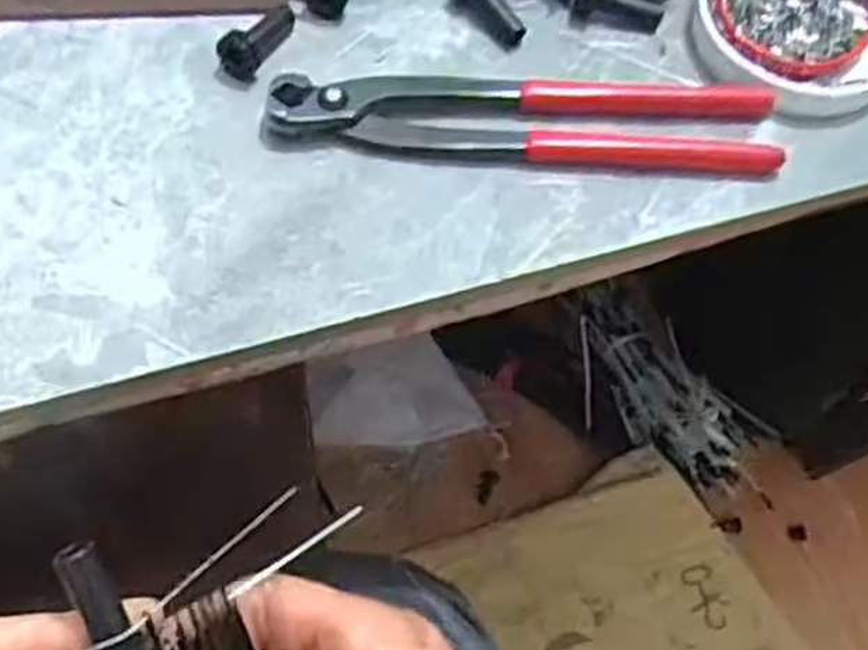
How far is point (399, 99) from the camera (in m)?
0.374
